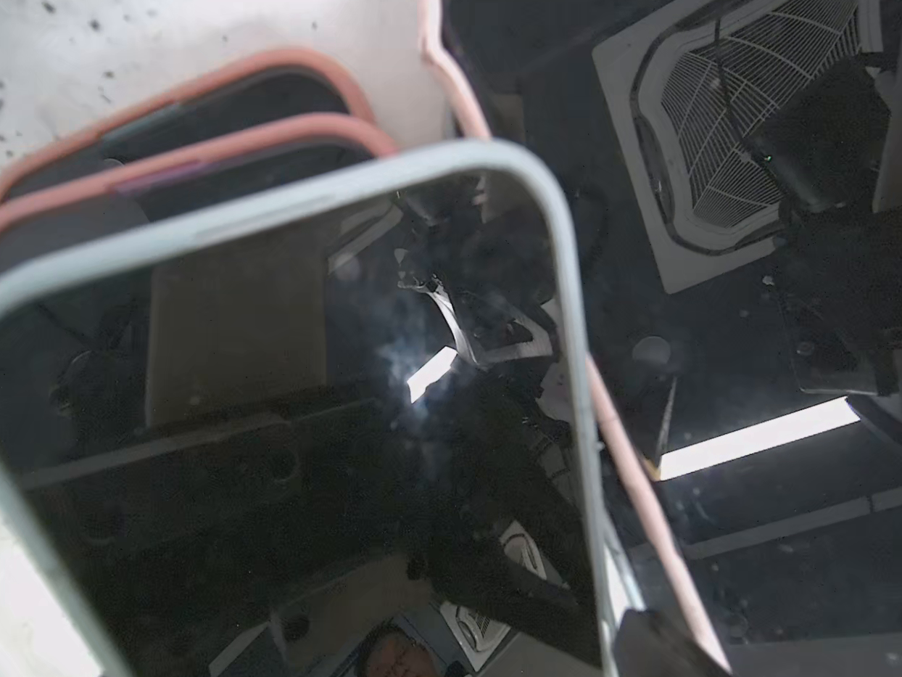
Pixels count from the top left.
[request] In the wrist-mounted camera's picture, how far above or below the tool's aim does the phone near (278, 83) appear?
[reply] 8.7 centimetres up
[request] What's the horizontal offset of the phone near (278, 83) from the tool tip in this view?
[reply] 2.0 centimetres to the left
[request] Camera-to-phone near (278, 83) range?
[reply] Approximately 8.1 centimetres
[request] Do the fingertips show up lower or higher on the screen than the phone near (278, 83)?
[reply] Lower
